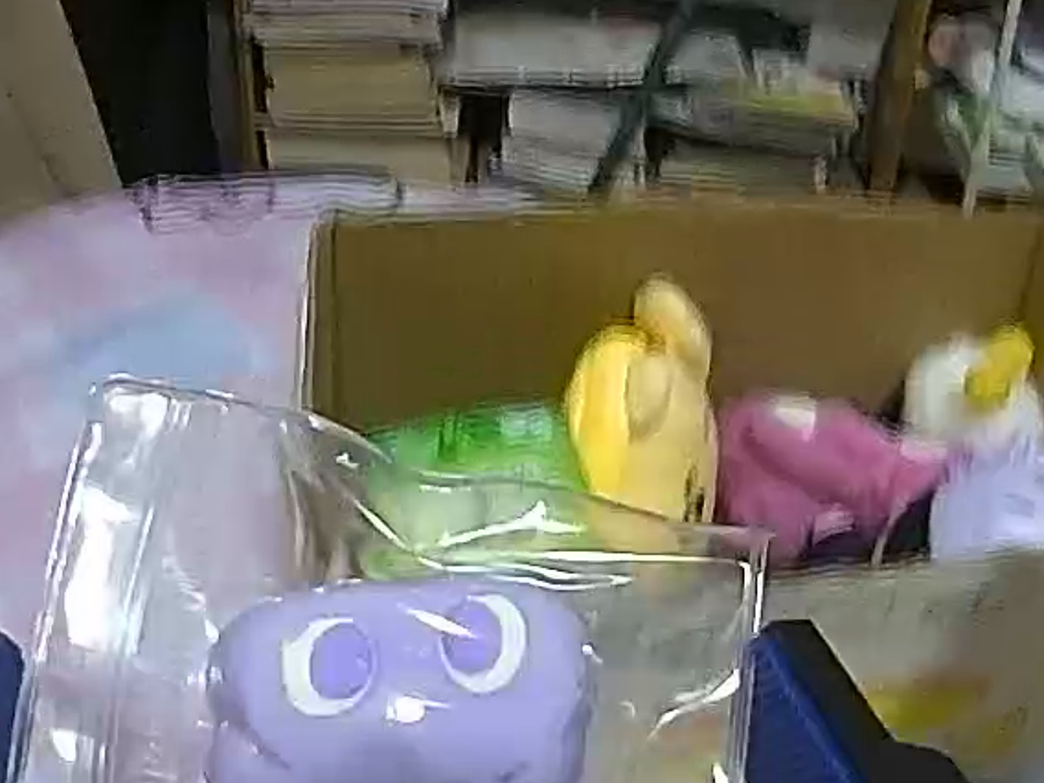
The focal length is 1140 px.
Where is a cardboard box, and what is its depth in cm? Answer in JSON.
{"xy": [995, 662], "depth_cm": 23.4}
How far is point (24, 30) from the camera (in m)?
1.021
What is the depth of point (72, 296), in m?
0.514
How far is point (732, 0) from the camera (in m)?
1.098
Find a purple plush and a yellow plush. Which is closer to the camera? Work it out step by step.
Purple plush: pixel (443, 695), depth: about 10.5 cm
Yellow plush: pixel (636, 405), depth: about 29.6 cm
Compare the depths: 10.5 < 29.6
Closer to the camera: purple plush
